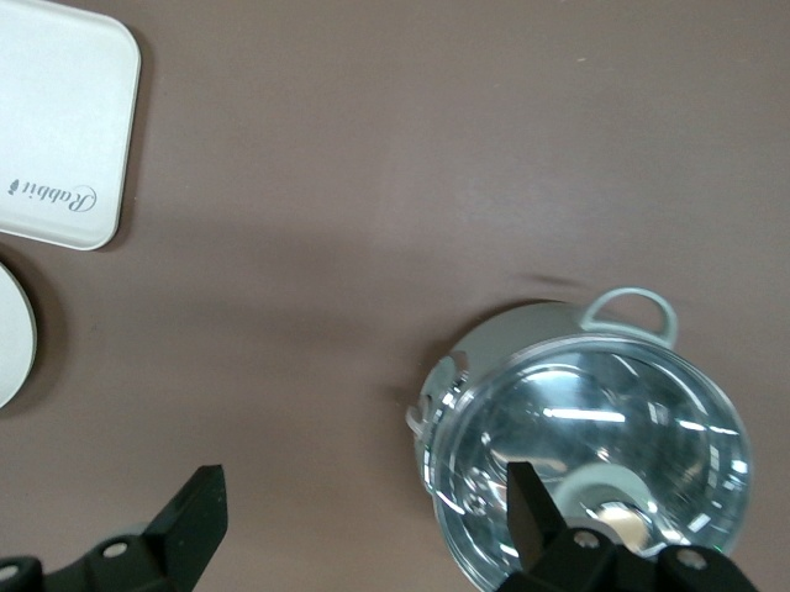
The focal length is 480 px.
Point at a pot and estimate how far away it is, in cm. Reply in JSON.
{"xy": [586, 450], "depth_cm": 43.6}
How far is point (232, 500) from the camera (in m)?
0.520
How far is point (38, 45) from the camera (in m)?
0.451
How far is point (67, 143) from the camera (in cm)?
46.5
